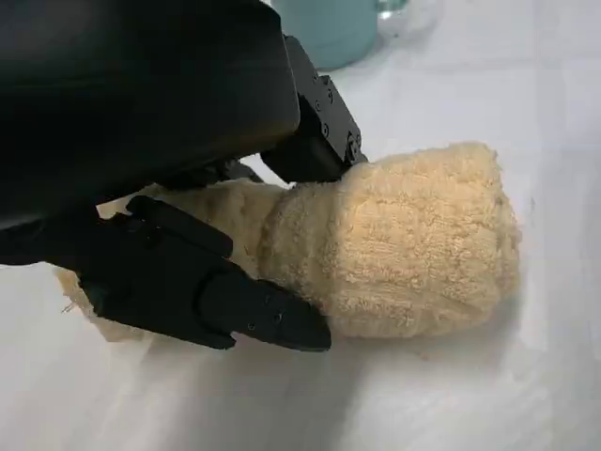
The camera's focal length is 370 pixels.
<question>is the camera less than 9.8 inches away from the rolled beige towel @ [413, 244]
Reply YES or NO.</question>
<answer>YES.</answer>
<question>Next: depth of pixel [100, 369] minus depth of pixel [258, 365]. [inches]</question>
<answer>0.9 inches.</answer>
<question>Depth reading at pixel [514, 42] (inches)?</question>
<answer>9.4 inches.</answer>
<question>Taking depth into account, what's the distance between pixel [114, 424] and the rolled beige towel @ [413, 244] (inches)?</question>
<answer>5.8 inches.</answer>
